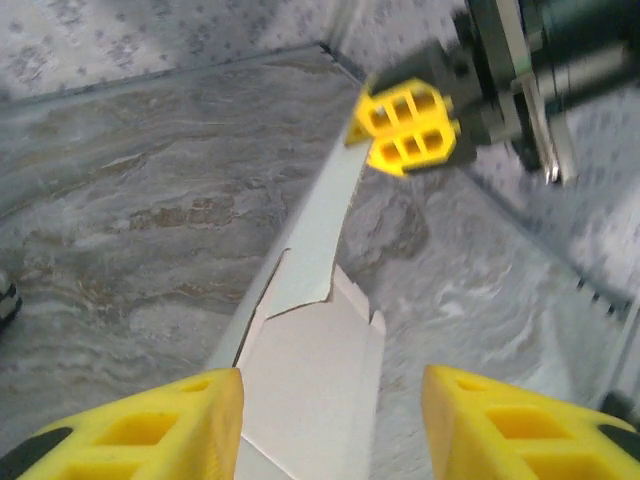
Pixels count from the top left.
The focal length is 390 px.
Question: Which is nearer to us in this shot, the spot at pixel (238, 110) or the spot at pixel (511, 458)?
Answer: spot at pixel (511, 458)

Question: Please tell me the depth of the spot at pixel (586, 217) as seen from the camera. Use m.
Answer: 0.641

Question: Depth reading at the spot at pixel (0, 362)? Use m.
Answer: 0.318

